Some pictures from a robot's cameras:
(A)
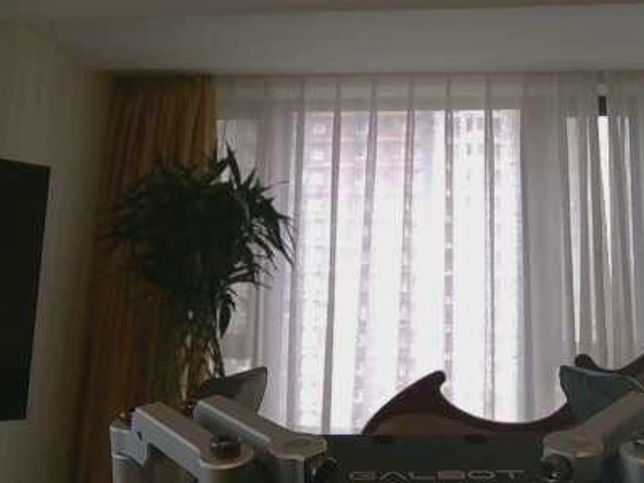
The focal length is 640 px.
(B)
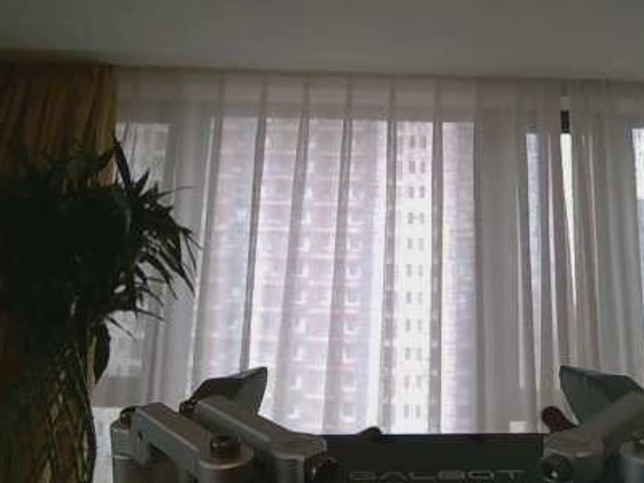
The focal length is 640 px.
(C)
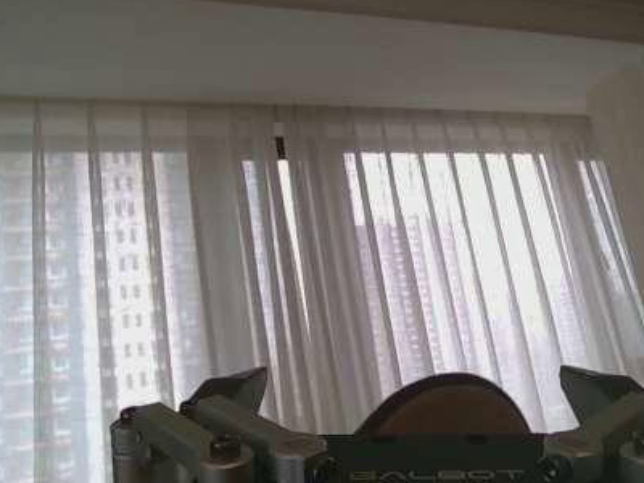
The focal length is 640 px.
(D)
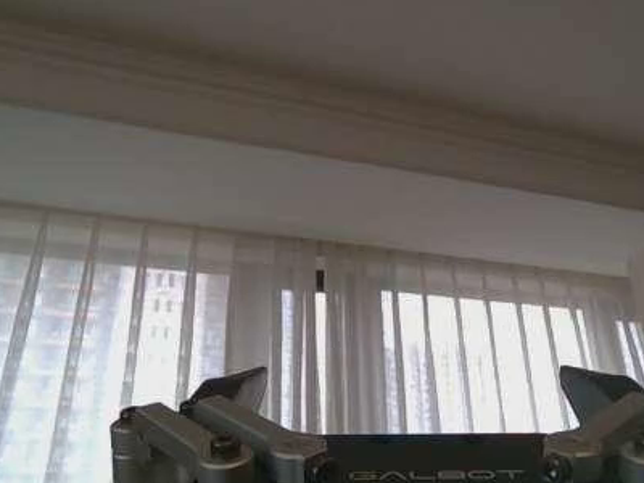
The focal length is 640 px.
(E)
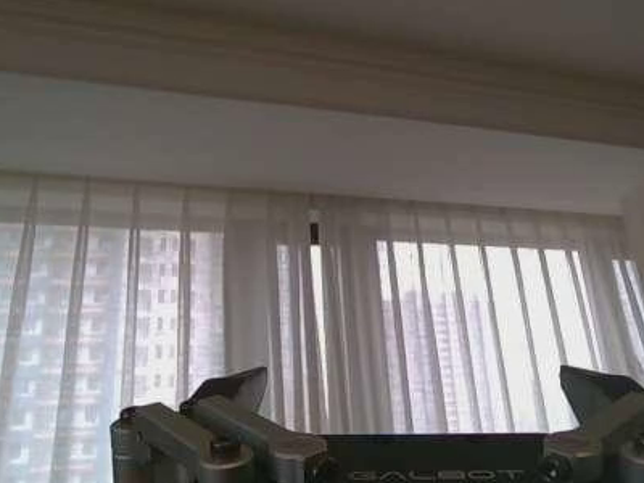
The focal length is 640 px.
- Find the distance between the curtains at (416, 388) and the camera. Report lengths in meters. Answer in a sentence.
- Along the camera's viewing axis, the curtains at (416, 388) are 2.74 metres out.
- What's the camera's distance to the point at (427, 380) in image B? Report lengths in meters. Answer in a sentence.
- The point at (427, 380) in image B is at a depth of 2.48 metres.
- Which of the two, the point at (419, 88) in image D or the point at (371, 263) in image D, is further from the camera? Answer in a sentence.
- Checking the point at (419, 88) in image D against the point at (371, 263) in image D, the farther from the camera turns out to be the point at (371, 263) in image D.
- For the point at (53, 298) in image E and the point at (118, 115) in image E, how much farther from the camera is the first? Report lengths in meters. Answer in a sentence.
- With the point at (118, 115) in image E set to zero depth, the point at (53, 298) in image E sits at 0.39 metres.
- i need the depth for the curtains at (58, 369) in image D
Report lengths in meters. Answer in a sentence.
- The distance from the camera to the curtains at (58, 369) in image D is 2.38 metres.
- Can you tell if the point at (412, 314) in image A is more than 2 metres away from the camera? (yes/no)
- Yes.
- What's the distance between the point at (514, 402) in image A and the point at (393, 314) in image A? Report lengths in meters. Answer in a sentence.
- A string stretched from the point at (514, 402) in image A to the point at (393, 314) in image A would measure 0.69 metres.
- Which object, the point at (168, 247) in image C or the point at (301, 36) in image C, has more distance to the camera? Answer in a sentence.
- As for the point at (168, 247) in image C and the point at (301, 36) in image C, the farther away is the point at (168, 247) in image C.
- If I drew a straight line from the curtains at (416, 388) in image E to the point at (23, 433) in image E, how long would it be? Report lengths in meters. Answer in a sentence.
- From the curtains at (416, 388) in image E to the point at (23, 433) in image E it is 1.50 metres.
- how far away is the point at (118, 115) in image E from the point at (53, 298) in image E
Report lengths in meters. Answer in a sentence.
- The point at (53, 298) in image E and the point at (118, 115) in image E sit about 0.81 metres from each other.
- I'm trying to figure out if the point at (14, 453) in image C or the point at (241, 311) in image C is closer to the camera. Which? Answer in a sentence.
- In the depth comparison of the point at (14, 453) in image C and the point at (241, 311) in image C, the closer one is the point at (14, 453) in image C.
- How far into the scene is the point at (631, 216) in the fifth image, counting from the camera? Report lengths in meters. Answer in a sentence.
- The z-distance from the camera to the point at (631, 216) in the fifth image is 2.70 metres.
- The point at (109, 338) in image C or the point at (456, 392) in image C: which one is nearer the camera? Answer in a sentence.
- The point at (109, 338) in image C and the point at (456, 392) in image C differ in depth, and the closer of them is the point at (456, 392) in image C.
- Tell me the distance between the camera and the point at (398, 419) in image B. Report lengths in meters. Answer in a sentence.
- The range from the camera to the point at (398, 419) in image B is 2.45 metres.
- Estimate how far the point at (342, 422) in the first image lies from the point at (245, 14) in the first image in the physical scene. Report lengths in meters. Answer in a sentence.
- The Euclidean distance from the point at (245, 14) in the first image to the point at (342, 422) in the first image measures 1.80 metres.
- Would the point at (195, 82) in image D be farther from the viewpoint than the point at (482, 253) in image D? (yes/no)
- No.
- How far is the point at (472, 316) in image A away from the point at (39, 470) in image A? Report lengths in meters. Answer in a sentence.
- The distance from the point at (472, 316) in image A to the point at (39, 470) in image A is 2.03 metres.
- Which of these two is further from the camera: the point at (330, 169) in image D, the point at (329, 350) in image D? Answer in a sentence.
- Of the two, the point at (330, 169) in image D and the point at (329, 350) in image D, the farther is the point at (329, 350) in image D.
